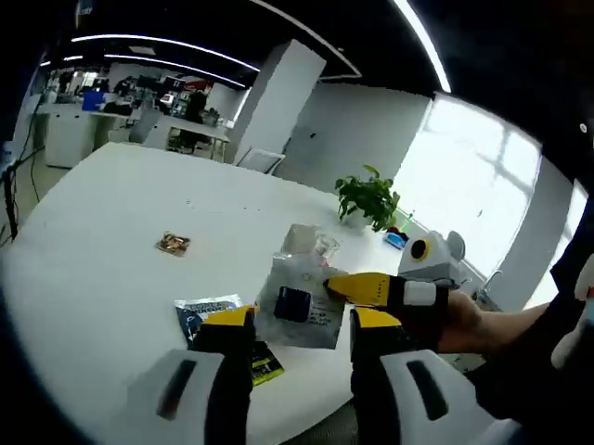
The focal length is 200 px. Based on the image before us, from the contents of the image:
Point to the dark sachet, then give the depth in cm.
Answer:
(190, 321), 22.5 cm

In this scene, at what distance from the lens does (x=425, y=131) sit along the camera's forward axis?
6.733 ft

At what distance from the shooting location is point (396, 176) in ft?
7.79

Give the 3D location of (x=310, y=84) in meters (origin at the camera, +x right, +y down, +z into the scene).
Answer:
(0.151, -2.199, 2.590)

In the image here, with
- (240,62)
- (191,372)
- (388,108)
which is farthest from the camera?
(240,62)

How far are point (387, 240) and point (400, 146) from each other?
5.847 ft

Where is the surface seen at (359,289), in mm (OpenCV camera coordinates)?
(44, 51, 137)

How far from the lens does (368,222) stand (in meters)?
1.04

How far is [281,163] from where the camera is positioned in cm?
393.6

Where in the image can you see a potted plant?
(369, 199)

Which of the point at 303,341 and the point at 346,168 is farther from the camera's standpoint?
the point at 346,168

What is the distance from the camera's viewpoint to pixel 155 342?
0.17 meters

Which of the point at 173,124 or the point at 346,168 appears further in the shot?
the point at 346,168

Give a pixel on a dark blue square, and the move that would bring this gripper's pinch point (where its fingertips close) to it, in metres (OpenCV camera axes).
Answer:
(299,302), offset (0.001, 0.004, -0.001)

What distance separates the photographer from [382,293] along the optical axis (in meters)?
0.14

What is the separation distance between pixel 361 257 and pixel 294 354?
0.56 m

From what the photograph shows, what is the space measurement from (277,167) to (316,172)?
1.11m

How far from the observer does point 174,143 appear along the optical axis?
290.3 cm

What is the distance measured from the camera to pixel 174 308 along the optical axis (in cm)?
23.2

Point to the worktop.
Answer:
[112,204]

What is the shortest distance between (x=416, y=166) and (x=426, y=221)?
0.73 meters

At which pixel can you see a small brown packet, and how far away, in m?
(173, 243), 0.347 m
